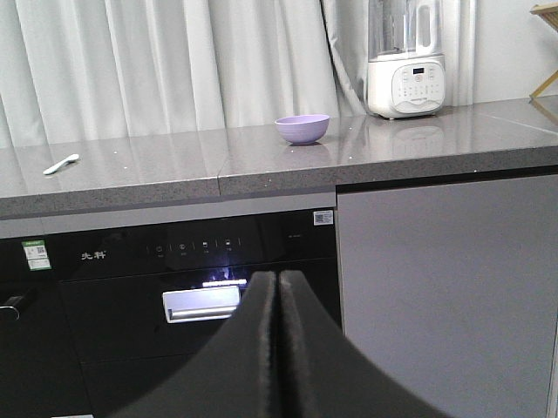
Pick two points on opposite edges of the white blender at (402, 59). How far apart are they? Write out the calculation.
True size ~ 20.9 cm
Endpoints: (369, 59), (443, 59)
Size in the image = 443 - 369 = 74 px
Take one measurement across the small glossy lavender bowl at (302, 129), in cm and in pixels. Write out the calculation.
True size ~ 11.4 cm
Endpoints: (279, 131), (327, 127)
Size in the image = sqrt((327 - 279)**2 + (131 - 127)**2) = 48 px
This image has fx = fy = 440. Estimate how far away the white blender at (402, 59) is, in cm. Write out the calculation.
Depth = focal length * true size / size in the image = 440 * 20.9 / 74 = 124.3 cm
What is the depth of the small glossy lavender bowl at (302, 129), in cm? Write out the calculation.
Depth = focal length * true size / size in the image = 440 * 11.4 / 48 = 104.5 cm
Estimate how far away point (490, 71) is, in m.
1.412
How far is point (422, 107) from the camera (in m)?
1.237
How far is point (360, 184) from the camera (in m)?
0.885
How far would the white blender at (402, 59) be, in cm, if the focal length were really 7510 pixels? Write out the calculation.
Depth = focal length * true size / size in the image = 7510 * 20.9 / 74 = 2121.1 cm
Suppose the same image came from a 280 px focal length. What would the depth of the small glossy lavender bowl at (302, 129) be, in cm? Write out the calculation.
Depth = focal length * true size / size in the image = 280 * 11.4 / 48 = 66.5 cm
